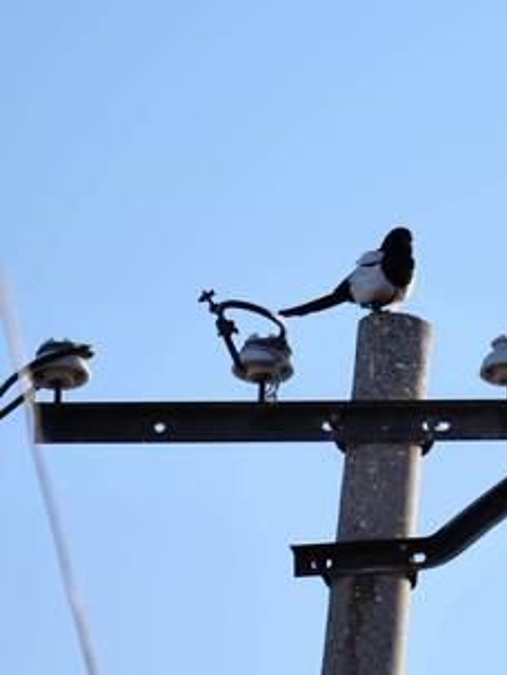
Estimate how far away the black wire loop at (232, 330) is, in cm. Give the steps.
Edges: (201, 291), (243, 368)
Physical span ~ 27.6 cm
Span in the image = sqrt((243 - 201)**2 + (368 - 291)**2) = 88 px
Focal length ~ 5370 px
Depth = focal length * physical span / span in the image = 5370 * 27.6 / 88 = 1684.2 cm
